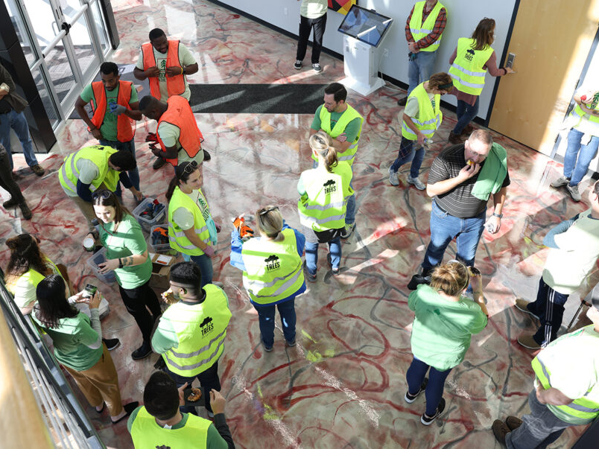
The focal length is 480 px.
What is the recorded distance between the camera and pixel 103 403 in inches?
151

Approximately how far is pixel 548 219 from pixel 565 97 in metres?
1.67

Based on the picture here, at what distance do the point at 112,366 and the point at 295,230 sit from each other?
1.79m

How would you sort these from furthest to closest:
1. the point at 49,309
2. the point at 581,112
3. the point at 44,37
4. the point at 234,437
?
1. the point at 44,37
2. the point at 581,112
3. the point at 234,437
4. the point at 49,309

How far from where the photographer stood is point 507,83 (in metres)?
6.75

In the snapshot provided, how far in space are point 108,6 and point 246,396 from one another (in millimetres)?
8212

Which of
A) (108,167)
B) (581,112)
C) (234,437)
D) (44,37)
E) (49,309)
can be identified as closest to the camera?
(49,309)

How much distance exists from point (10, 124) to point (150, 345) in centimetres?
378

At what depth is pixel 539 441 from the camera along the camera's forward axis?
3.42 meters

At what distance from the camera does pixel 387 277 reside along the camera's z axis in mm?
5105

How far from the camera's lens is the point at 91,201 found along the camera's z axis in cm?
469

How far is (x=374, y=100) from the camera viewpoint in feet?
26.2

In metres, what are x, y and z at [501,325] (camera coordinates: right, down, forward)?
(1.90, 0.96, 4.64)

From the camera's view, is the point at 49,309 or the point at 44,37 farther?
the point at 44,37

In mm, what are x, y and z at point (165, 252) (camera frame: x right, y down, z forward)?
(-1441, 295, 5015)

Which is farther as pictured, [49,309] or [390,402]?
[390,402]

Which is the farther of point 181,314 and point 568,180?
point 568,180

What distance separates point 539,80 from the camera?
642 centimetres

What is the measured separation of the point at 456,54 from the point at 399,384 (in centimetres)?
448

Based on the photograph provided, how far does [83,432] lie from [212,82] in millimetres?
7924

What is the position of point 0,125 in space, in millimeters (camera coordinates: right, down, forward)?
(-3765, -1248, 5761)

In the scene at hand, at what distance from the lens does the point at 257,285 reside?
356 cm

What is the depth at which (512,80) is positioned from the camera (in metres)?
6.68
